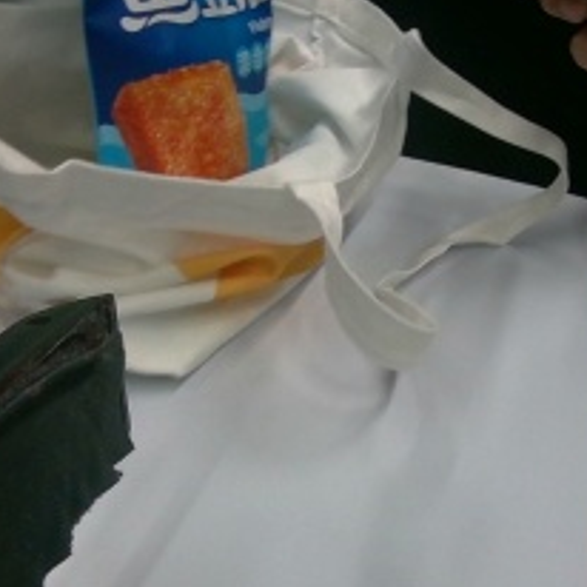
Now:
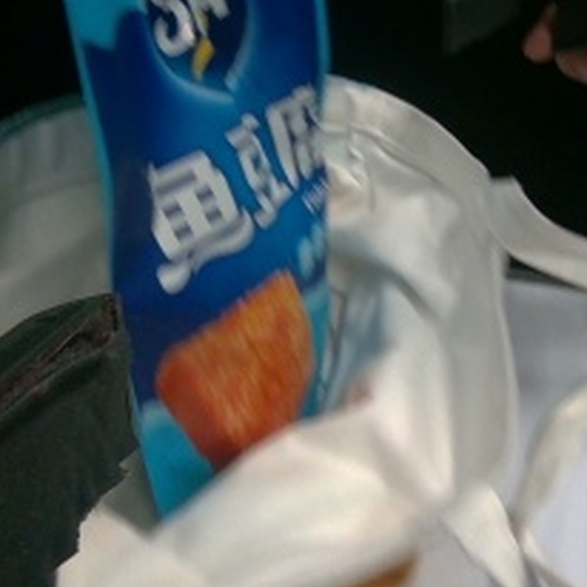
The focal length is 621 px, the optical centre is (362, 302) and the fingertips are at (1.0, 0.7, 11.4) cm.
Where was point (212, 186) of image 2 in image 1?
out of view
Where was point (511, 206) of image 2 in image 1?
[410, 50]
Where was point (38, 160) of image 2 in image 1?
out of view
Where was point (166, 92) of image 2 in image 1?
out of view
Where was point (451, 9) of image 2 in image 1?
out of view
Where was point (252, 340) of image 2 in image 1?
[191, 103]
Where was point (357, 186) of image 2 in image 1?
[312, 58]
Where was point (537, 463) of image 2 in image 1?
[420, 259]
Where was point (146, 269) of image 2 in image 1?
[111, 12]
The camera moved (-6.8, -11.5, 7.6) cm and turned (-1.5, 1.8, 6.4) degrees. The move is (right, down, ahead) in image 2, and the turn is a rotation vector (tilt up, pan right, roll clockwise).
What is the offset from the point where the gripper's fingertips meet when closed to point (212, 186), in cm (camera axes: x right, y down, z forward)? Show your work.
In image 1: out of view, so can't triangulate
Depth by eye ~ 20.5 cm
Right of the camera = (x - centre x) * depth / focal length = (212 - 362) * 20.5 / 621 = -5.0 cm
Down from the camera = (y - centre y) * depth / focal length = (186 - 302) * 20.5 / 621 = -3.8 cm
Offset = (right, down, depth) - fingertips = (-5.0, -3.8, 20.5) - (1.0, 0.7, 11.4) = (-6.0, -4.5, 9.1) cm
Between the fingers? no
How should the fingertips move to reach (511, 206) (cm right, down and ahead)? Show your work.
In image 1: (410, 50)
Lens distortion: small
Corrected for the turn = (410, 50) rotated by (1.5, -1.8, -6.4) degrees = (361, 28)
Disparity in y = 28 - 206 = -178 px
Pixels from centre = 28 - 302 = -274 px
Depth = (focal length * move down - pixels from centre * move ahead) / disparity = (621 * (-11.5) - (-274) * 7.6) / (-178) = (-7141.5 - (-2082.4)) / (-178) = -5059.1 / (-178) = 28.4 cm
Right of the camera = (x - centre x) * depth / focal length = (511 - 362) * 28.4 / 621 = 6.8 cm
Down from the camera = (y - centre y) * depth / focal length = (206 - 302) * 28.4 / 621 = -4.4 cm
Offset = (right, down, depth) - fingertips = (6.8, -4.4, 28.4) - (1.0, 0.7, 11.4) = (5.8, -5.1, 17.0) cm
Between the fingers? no
